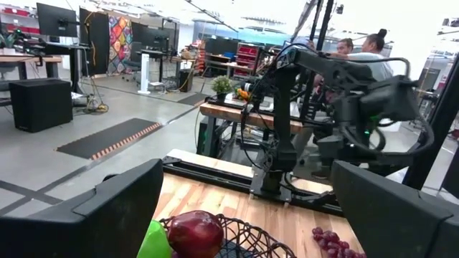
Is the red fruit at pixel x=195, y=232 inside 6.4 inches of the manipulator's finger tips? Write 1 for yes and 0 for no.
0
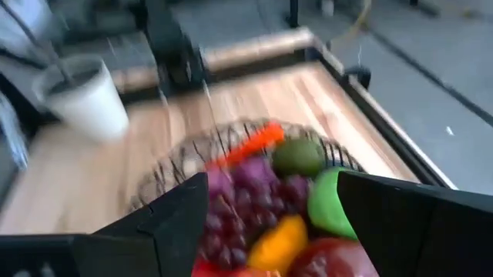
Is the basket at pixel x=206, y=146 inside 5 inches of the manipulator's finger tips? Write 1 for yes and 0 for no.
0
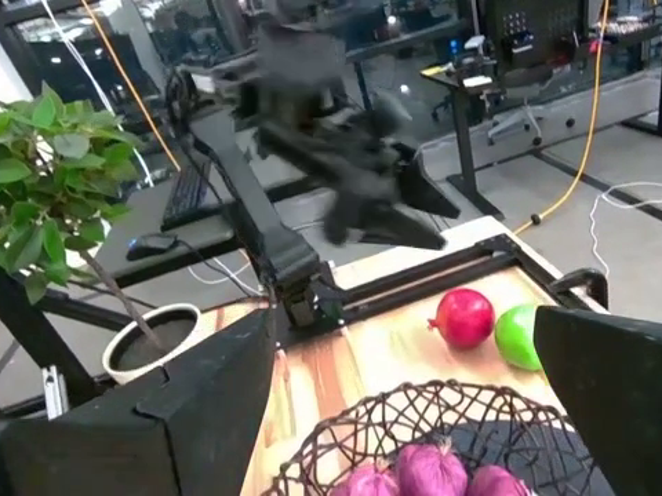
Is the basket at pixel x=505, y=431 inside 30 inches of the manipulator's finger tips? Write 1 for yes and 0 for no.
1
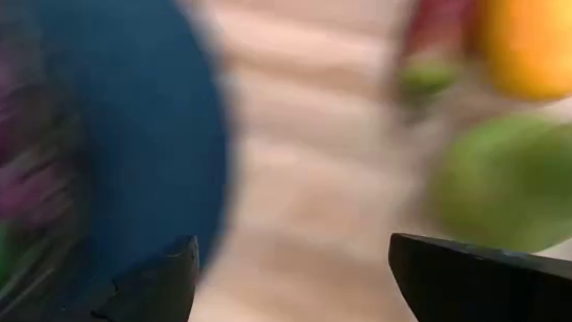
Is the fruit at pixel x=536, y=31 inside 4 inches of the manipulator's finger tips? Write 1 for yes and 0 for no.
0
